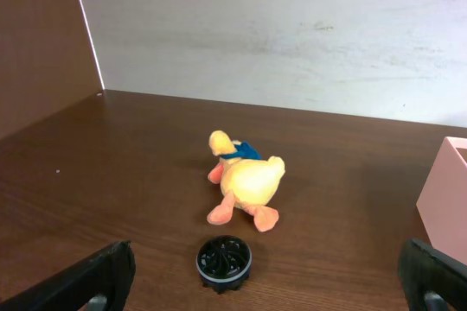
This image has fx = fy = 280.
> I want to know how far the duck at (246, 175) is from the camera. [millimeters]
323 mm
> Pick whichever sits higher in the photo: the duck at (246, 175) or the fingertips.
the duck at (246, 175)
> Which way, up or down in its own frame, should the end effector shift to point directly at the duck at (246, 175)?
down
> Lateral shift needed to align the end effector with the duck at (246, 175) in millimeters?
24 mm left
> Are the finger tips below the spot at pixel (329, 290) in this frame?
no
